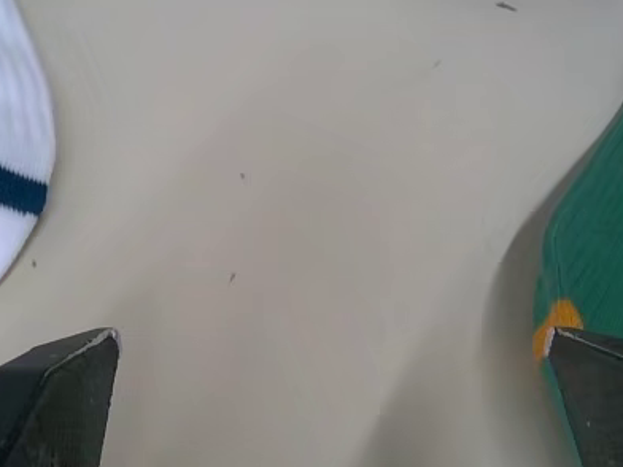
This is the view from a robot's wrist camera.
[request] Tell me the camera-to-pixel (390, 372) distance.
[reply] 0.155 meters
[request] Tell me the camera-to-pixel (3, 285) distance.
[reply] 0.139 meters
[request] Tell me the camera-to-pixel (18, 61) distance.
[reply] 0.156 meters
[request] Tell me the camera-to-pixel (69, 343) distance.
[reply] 0.087 meters
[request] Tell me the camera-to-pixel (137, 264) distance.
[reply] 0.150 meters
